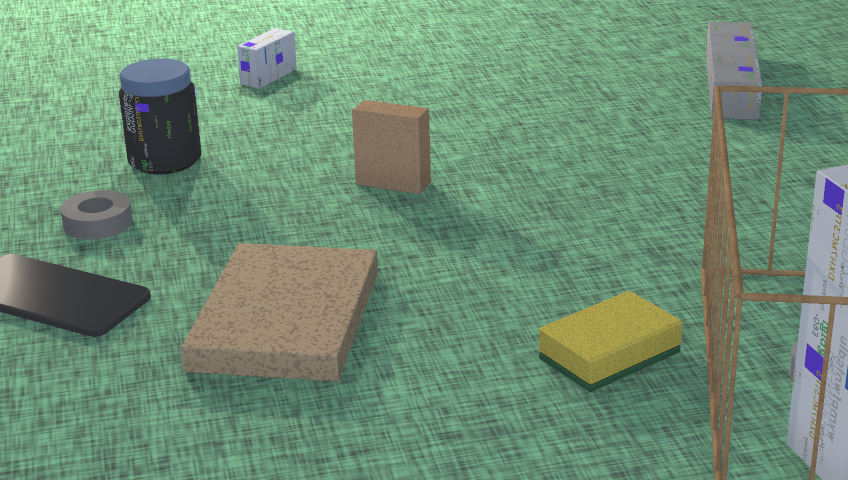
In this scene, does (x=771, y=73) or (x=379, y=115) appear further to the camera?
(x=771, y=73)

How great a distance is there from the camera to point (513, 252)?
1.290 meters

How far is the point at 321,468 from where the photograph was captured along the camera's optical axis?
3.345 feet

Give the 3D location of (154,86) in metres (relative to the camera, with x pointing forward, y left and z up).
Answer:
(1.403, 0.256, 0.146)

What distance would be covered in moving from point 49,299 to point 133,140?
261 mm

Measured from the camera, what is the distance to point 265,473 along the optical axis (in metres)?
1.016

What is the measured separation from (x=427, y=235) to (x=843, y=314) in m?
0.471

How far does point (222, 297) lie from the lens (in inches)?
46.66

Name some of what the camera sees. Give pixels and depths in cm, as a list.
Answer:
- phone (66, 296): 122.3 cm
- sponge (609, 340): 110.3 cm

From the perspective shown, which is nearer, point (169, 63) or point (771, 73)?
point (169, 63)

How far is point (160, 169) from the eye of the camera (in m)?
1.440

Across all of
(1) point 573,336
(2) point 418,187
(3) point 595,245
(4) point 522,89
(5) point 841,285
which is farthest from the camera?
(4) point 522,89

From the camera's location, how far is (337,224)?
1345 mm

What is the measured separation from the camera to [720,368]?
3.330ft

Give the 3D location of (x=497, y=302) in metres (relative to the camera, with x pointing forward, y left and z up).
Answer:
(1.214, -0.060, -0.051)

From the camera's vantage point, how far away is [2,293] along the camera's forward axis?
123.0 cm

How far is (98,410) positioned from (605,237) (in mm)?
476

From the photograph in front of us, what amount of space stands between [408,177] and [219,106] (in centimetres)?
30.5
